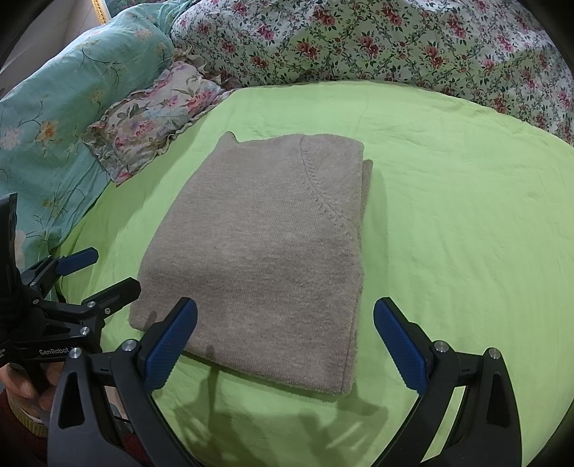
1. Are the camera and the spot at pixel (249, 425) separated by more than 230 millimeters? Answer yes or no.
no
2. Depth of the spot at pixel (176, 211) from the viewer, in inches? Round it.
The spot at pixel (176, 211) sits about 9 inches away.
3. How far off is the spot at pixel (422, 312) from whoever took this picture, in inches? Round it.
That's 6 inches.
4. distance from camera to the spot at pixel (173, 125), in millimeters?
Estimated at 495 millimeters.
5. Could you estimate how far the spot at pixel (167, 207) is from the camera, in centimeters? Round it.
It's roughly 35 centimeters from the lens.
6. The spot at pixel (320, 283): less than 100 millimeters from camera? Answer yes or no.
no
